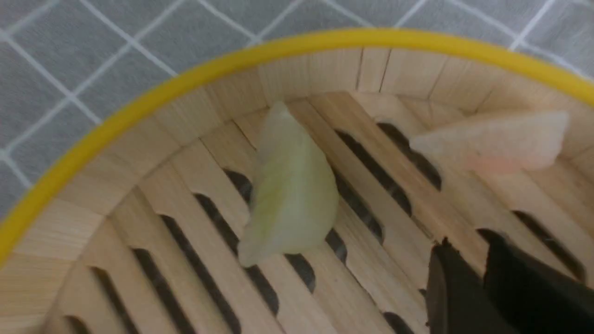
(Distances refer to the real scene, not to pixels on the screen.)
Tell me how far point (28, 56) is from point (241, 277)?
7.15 inches

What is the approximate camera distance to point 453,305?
0.084m

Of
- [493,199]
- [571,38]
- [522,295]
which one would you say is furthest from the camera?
[571,38]

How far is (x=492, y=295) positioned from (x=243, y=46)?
178 mm

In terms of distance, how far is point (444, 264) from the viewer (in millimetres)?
98

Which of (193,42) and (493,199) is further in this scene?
(193,42)

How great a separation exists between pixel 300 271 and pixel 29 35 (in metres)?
0.210

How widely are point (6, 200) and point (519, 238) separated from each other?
230 millimetres

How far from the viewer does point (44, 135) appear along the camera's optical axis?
0.215 m

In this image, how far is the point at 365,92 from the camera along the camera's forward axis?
198mm

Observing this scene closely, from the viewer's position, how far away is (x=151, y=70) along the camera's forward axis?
227 mm

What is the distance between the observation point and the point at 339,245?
0.172m

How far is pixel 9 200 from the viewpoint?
0.661ft

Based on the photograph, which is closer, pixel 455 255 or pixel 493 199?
pixel 455 255

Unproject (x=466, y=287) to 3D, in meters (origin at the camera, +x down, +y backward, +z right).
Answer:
(0.024, -0.090, 0.034)

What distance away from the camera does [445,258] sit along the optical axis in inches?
3.98

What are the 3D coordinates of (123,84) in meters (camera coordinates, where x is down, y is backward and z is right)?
(-0.048, -0.224, -0.097)

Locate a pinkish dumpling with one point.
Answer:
(492,141)
